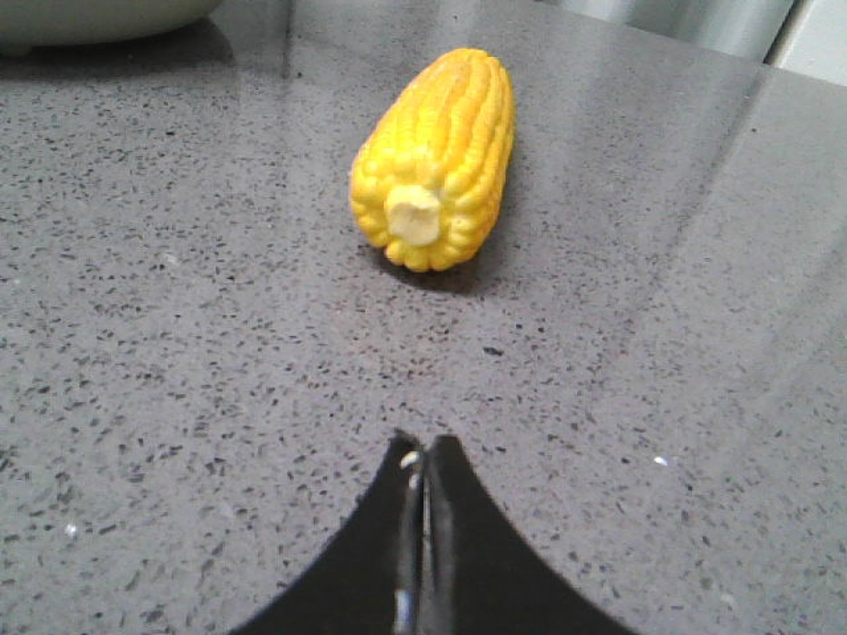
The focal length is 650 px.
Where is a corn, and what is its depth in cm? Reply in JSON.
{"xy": [428, 175], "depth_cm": 19.6}
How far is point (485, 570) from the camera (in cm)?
7.3
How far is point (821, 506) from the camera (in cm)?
17.9
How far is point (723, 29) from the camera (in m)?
0.597
